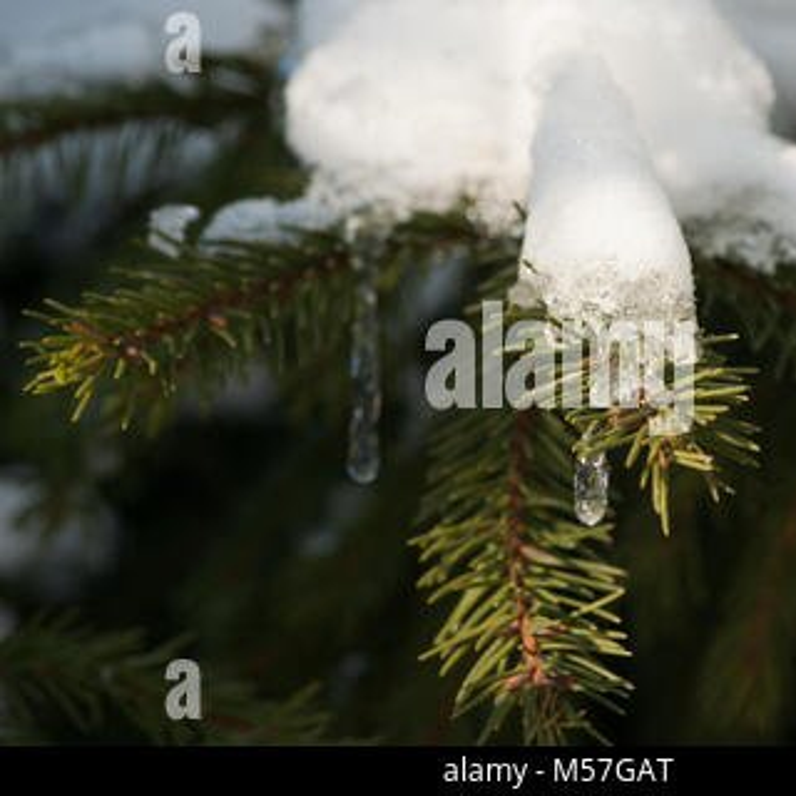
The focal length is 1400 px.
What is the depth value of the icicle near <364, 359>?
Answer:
347 mm
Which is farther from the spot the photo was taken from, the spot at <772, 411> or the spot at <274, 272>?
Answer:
the spot at <772, 411>
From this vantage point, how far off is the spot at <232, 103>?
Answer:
455 mm
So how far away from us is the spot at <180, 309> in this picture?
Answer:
300 mm
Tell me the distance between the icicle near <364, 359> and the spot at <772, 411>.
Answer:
141 mm
